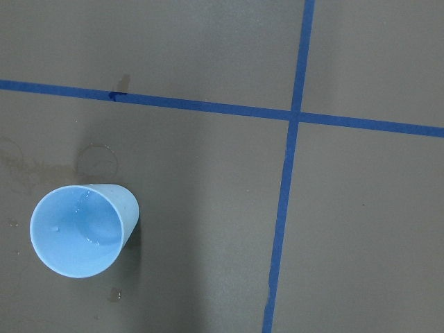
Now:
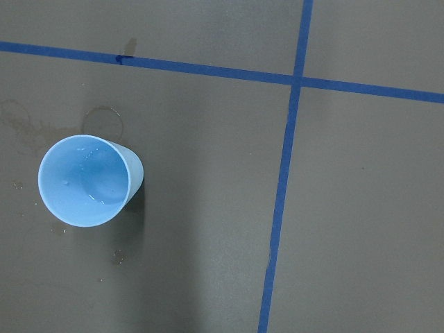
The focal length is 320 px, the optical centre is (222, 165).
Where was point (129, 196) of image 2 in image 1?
[123, 242]
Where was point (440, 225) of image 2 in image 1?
[443, 262]
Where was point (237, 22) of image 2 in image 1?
[233, 57]
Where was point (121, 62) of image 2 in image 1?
[115, 99]
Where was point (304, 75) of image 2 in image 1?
[302, 110]
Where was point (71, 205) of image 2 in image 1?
[65, 252]
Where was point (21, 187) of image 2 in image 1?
[15, 226]
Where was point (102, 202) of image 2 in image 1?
[97, 243]
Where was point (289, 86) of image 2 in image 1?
[287, 121]
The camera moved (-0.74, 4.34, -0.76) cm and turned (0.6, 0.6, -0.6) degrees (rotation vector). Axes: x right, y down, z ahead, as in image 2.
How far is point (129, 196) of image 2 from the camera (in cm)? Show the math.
Match in image 1: (123, 242)
Lens distortion: small
Without the rotation = (123, 242) rotated by (-0.6, -0.6, 0.6) degrees = (118, 245)
Shift in y = 245 − 196 = 49 px
Pixels from centre = 245 − 165 = 80 px
Depth = (focal length × move down − pixels from centre × move ahead) / shift = (320 × 4.34 − 80 × (-0.76)) / 49 = (1388.8 − (-60.8)) / 49 = 1449.6 / 49 = 29.6 cm
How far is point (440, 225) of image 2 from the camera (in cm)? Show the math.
Match in image 1: (443, 262)
Lens distortion: small
Without the rotation = (443, 262) rotated by (-0.6, -0.6, 0.6) degrees = (438, 267)
Shift in y = 267 − 225 = 42 px
Pixels from centre = 267 − 165 = 102 px
Depth = (focal length × move down − pixels from centre × move ahead) / shift = (320 × 4.34 − 102 × (-0.76)) / 42 = (1388.8 − (-77.52)) / 42 = 1466.32 / 42 = 34.9 cm
